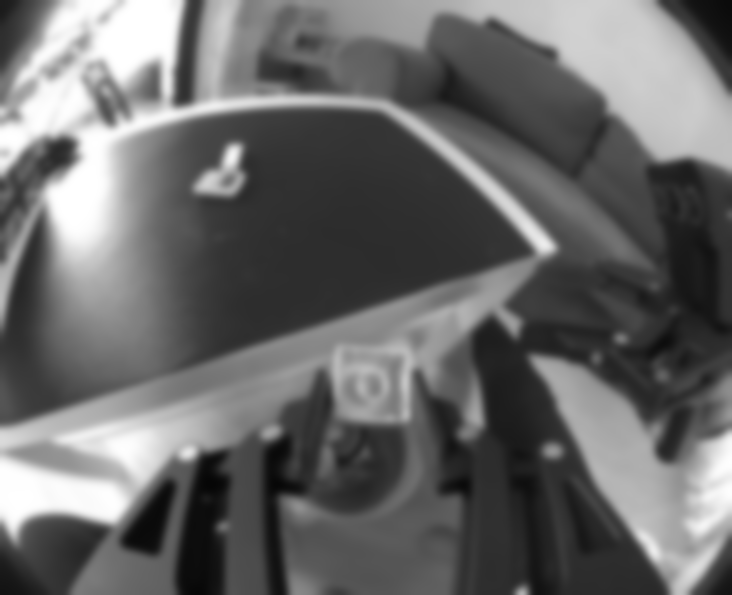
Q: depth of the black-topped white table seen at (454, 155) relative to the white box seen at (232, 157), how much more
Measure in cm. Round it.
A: 19 cm
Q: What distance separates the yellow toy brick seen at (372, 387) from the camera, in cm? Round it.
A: 11 cm
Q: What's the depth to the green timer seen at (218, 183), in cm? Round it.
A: 23 cm
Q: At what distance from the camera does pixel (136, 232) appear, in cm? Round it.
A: 18 cm
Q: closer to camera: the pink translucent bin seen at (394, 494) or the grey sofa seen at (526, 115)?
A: The pink translucent bin
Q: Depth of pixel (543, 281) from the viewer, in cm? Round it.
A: 19 cm
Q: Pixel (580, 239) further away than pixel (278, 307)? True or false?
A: True
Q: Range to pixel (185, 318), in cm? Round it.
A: 16 cm
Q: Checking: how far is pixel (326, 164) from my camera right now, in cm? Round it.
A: 30 cm
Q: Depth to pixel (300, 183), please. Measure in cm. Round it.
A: 27 cm
